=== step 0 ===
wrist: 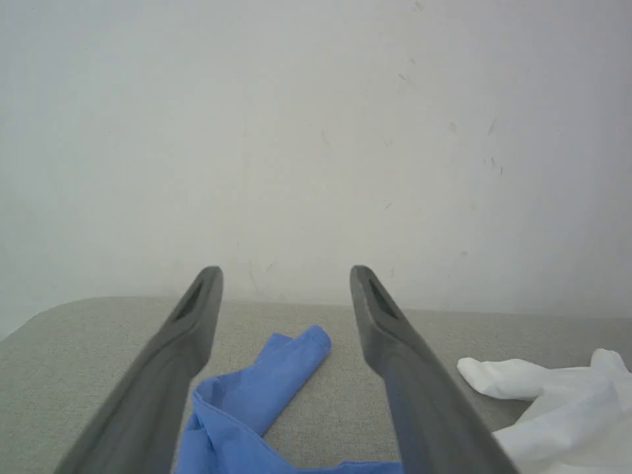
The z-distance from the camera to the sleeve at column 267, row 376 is 0.30 m.
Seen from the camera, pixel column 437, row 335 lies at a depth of 0.41 m.
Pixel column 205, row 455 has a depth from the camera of 0.22 m.
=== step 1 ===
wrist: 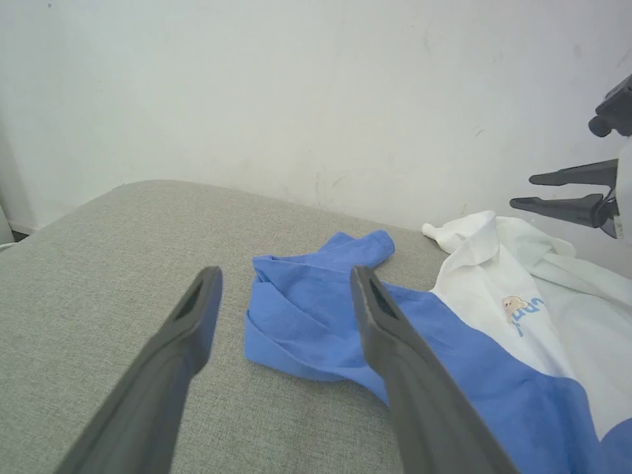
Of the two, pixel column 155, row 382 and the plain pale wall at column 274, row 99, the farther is the plain pale wall at column 274, row 99.
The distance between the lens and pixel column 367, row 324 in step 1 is 0.09 m.
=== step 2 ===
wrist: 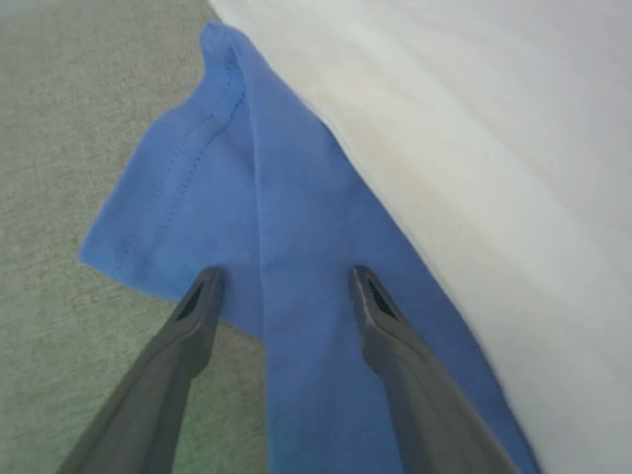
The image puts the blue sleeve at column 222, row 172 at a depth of 0.12 m.
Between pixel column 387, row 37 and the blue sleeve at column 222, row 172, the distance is 0.11 m.
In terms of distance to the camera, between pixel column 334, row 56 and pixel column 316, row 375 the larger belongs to pixel column 334, row 56.
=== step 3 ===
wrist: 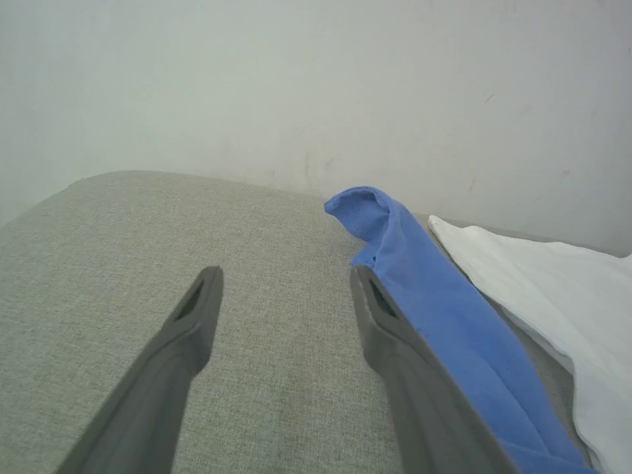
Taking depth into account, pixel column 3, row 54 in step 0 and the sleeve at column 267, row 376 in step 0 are 0.61 m apart.
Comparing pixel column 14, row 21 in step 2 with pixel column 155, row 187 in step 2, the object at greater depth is pixel column 14, row 21 in step 2.
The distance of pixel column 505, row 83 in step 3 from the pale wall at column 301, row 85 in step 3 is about 0.28 m.
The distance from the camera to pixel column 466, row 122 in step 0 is 0.52 m.
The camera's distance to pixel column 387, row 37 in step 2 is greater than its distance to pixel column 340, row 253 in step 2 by 0.05 m.
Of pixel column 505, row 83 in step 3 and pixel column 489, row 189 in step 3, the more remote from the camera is pixel column 489, row 189 in step 3.
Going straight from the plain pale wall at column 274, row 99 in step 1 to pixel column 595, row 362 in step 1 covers 0.53 m.
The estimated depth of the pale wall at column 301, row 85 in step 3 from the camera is 0.47 m.
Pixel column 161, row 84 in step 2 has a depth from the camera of 0.14 m.
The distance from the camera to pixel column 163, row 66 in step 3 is 0.47 m.
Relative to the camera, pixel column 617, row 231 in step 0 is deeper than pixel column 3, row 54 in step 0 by 0.17 m.
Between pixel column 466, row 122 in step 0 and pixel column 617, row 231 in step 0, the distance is 0.37 m.
